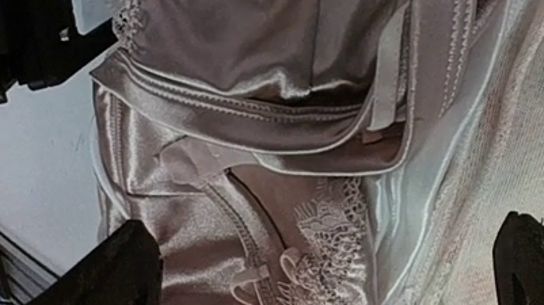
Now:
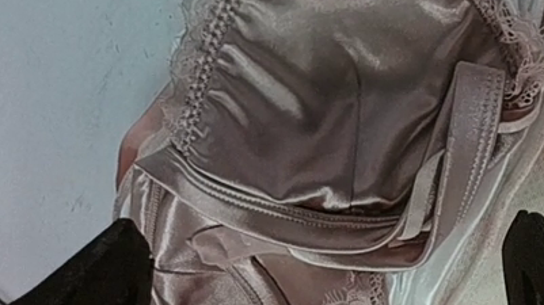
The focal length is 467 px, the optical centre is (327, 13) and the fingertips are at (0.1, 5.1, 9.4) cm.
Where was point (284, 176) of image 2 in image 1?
[232, 62]
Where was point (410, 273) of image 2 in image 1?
[396, 176]
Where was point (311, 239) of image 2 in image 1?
[267, 137]
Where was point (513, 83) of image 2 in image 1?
out of view
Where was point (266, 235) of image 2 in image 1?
[220, 137]
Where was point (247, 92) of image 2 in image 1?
out of view
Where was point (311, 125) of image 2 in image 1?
[265, 0]
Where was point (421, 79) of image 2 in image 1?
out of view
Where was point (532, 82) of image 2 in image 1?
out of view
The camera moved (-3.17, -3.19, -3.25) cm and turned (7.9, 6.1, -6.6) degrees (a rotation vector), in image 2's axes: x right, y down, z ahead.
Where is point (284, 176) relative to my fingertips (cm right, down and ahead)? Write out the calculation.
Same point in image 1: (232, 62)
Lens distortion: small
Without the rotation = (232, 62) rotated by (-7.9, -6.1, 6.6) degrees = (167, 116)
Parallax in x = 167 − 284 = -117 px
Pixels from centre = 167 − 327 = -160 px
Depth = (focal length × move right − pixels from centre × move ahead) / parallax = (467 × (-3.17) − (-160) × (-3.25)) / (-117) = (-1480.39 − 520) / (-117) = -2000.39 / (-117) = 17.1 cm
Right of the camera ≈ -1.6 cm
Down from the camera ≈ 6.2 cm
From the fingertips = (right, down, depth) − fingertips = (-1.6, 6.2, 17.1) − (0.1, 5.1, 9.4) = (-1.7, 1.1, 7.7) cm
Is that point where the fingertips would close? no
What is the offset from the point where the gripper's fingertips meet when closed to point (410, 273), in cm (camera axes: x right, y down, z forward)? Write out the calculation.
Same point in image 1: (396, 176)
Lens distortion: too large to triangulate
Estimated depth ≈ 15.5 cm
Right of the camera ≈ 3.1 cm
Down from the camera ≈ 9.8 cm
From the fingertips = (right, down, depth) − fingertips = (3.1, 9.8, 15.5) − (0.1, 5.1, 9.4) = (3.0, 4.7, 6.1) cm
Is that point where the fingertips would close? no
